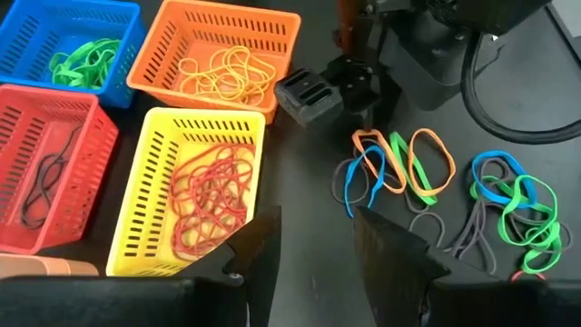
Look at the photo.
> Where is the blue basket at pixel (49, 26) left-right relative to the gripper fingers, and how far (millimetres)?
Estimate: 314 mm left.
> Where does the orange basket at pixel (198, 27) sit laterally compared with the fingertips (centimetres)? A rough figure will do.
Probably 12 cm left.
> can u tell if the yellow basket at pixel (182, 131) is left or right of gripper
Going by the photo, left.
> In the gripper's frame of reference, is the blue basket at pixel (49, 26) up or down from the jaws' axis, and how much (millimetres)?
The gripper should go 95 mm up.
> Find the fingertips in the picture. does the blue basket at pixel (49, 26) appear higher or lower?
The blue basket at pixel (49, 26) is higher in the picture.
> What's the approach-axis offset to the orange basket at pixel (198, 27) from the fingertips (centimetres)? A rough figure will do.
That'd be 28 cm.
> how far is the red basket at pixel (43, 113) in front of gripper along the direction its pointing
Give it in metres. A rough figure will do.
That'd be 0.23 m.
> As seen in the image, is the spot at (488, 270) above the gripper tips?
No.
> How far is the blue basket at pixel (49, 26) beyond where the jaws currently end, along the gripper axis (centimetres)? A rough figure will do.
30 cm forward.
